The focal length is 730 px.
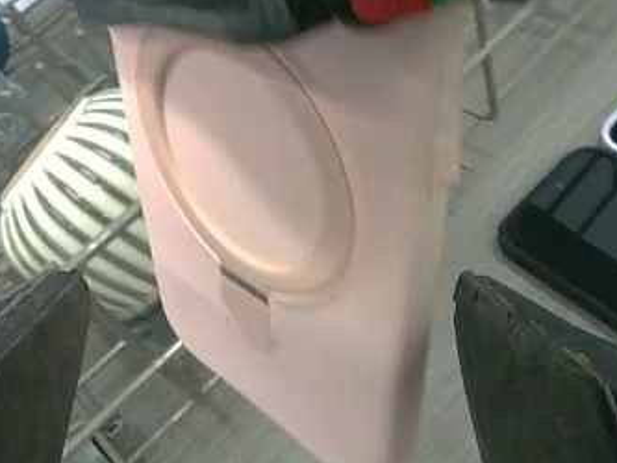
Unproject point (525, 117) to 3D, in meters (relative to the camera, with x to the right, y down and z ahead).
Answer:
(0.122, -0.064, 0.410)

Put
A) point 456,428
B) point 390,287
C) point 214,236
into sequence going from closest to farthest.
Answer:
point 390,287 → point 214,236 → point 456,428

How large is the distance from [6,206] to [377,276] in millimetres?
232

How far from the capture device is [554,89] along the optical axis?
16.32 inches

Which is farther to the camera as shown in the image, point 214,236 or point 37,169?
point 37,169

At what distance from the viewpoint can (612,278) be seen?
0.333 metres

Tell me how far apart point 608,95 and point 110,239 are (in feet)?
0.923

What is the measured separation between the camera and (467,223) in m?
0.382

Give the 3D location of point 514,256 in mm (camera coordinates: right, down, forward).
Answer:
(100, 12, 359)

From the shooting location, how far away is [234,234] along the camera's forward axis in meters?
0.146

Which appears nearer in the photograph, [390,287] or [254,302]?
[390,287]

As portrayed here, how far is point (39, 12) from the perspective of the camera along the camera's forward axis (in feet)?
2.016

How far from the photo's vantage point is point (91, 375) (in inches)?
15.05

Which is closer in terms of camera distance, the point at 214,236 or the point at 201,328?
the point at 214,236

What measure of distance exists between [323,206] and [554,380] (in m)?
0.044

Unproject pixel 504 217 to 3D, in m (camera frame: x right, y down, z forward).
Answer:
(0.101, -0.007, 0.378)

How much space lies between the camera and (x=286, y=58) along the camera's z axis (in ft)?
0.352

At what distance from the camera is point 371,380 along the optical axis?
0.443 ft

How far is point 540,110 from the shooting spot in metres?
0.409

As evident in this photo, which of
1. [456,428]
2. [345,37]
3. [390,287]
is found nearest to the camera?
[345,37]

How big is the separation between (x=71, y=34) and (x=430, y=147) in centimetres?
54.7

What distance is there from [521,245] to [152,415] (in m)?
0.203

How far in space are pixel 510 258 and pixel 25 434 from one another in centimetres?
28.9
